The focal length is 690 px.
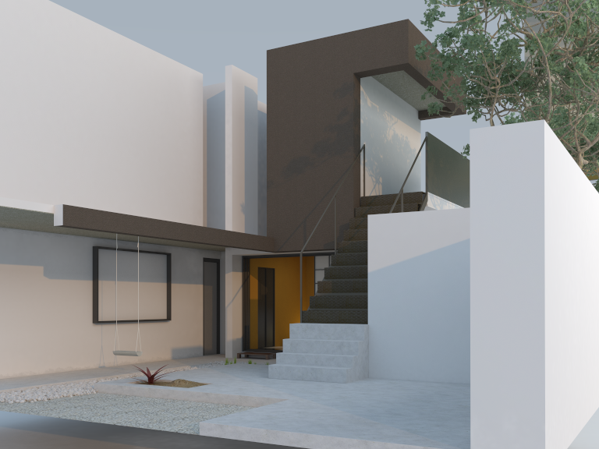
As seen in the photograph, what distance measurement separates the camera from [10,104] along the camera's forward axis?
10.1 m

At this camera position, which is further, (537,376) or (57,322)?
(57,322)

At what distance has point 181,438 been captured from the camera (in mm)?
8752

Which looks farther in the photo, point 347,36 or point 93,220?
point 347,36

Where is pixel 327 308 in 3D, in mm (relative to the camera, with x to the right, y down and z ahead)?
(425, 1247, 10227)

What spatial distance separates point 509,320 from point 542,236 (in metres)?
0.60

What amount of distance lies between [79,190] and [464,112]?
8.17 meters

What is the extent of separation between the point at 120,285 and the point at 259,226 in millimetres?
4918

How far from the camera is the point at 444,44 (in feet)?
35.3

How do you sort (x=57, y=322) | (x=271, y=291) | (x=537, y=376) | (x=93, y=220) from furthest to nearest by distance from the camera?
(x=271, y=291) > (x=57, y=322) > (x=93, y=220) > (x=537, y=376)

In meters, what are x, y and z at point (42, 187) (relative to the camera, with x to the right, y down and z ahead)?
(-3.95, -0.57, 10.50)

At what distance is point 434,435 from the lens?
5.30 metres

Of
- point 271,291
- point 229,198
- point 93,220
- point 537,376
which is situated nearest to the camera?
point 537,376

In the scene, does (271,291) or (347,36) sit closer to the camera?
(347,36)

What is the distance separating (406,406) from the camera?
678cm

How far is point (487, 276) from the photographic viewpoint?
4795mm

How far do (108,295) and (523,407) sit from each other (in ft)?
27.7

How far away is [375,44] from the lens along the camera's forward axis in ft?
40.0

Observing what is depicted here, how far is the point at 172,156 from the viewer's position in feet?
44.0

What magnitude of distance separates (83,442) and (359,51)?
7900 mm

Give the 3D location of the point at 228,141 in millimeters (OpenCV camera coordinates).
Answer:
(-1404, -1636, 13841)

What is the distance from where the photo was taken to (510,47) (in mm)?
9634

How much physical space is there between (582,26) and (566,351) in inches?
249
